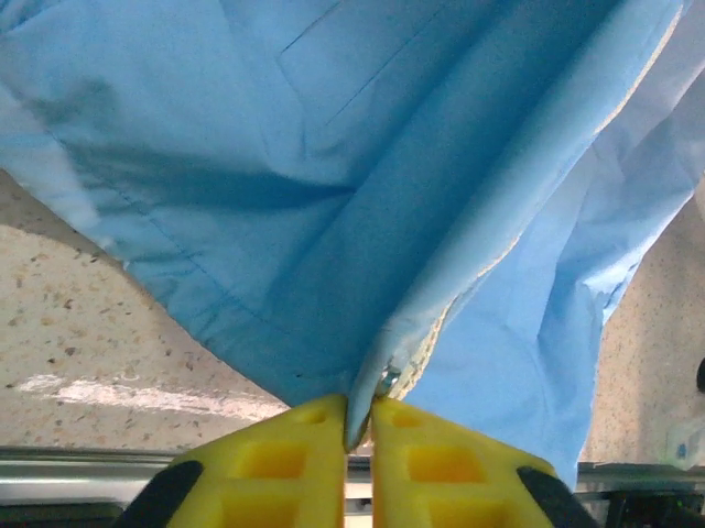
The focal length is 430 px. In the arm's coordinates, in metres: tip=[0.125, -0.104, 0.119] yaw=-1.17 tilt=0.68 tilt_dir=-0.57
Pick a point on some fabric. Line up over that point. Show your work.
Fabric: at (310, 171)
Going straight down, the gripper lands at: (233, 330)
Offset right in the picture ≈ 0.037 m
Offset up in the picture ≈ 0.064 m
Picture right, in the arm's axes = (cos(yaw), sin(yaw)) = (cos(-1.17), sin(-1.17)) = (0.390, -0.921)
Picture up, in the arm's axes = (-sin(yaw), cos(yaw)) = (0.921, 0.390)
Move = offset right × picture right + offset up × picture up = 0.037 × (0.390, -0.921) + 0.064 × (0.921, 0.390) = (0.073, -0.009) m
Target = tip + move = (0.125, -0.104) + (0.073, -0.009) = (0.198, -0.113) m
Length of the move = √(0.073² + (-0.009)²) = 0.074 m
Lined up before the move (within 0.02 m)? 0.074 ≥ 0.02, so no
